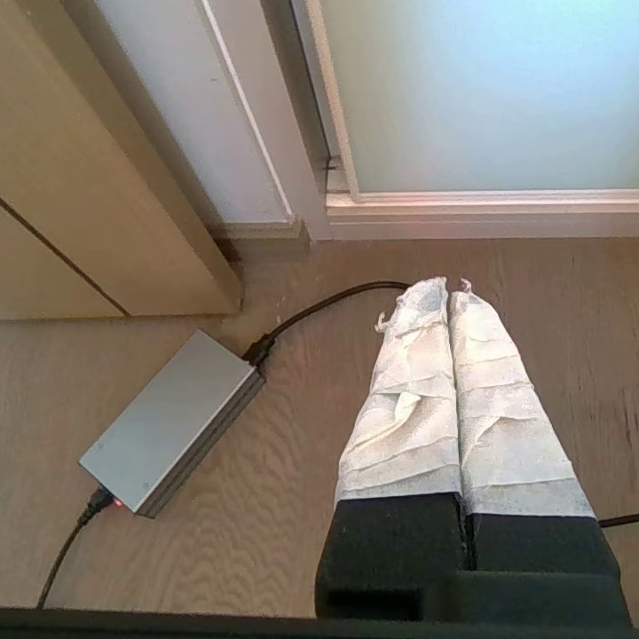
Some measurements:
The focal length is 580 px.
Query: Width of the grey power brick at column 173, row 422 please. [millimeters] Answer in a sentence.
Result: The grey power brick at column 173, row 422 has a width of 116 mm.
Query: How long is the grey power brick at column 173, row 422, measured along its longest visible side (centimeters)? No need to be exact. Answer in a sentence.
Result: Lengthwise, the grey power brick at column 173, row 422 comes in at around 22 cm.
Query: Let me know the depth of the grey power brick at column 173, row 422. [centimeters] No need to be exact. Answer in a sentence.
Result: The camera is separated from the grey power brick at column 173, row 422 by 72 cm.
